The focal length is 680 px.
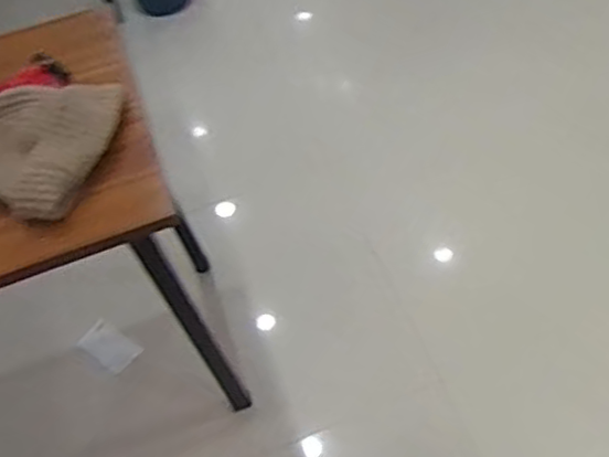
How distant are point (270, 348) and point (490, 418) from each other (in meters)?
0.609

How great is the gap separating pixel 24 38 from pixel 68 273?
61.7 cm

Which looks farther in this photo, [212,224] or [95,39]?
[212,224]

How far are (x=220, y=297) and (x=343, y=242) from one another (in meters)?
0.357

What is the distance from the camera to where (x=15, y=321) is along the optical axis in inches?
69.03

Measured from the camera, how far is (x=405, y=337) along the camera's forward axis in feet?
5.795

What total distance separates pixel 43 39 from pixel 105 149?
31.6 centimetres

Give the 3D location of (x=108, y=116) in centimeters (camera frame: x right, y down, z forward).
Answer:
(-30.1, -17.3, 112.6)

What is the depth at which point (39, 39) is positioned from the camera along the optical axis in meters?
1.280

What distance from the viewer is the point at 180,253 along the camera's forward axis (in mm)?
1777

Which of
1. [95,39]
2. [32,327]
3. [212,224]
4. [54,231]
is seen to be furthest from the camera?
[212,224]

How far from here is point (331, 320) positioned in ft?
6.027

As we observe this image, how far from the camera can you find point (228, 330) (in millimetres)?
1802

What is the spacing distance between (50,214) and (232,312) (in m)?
0.850

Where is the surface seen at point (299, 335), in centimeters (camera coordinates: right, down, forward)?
(-1.0, 28.7, 182.8)

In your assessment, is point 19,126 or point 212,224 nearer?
point 19,126

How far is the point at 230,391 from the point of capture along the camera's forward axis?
153.0cm

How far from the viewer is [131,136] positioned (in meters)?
1.112

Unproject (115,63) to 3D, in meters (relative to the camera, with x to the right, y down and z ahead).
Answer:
(-0.328, -0.289, 1.275)

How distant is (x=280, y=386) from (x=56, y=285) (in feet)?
1.996

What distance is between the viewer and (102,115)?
1128 mm

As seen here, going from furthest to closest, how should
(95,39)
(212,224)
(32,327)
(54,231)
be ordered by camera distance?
1. (212,224)
2. (32,327)
3. (95,39)
4. (54,231)

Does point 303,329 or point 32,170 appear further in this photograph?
point 303,329
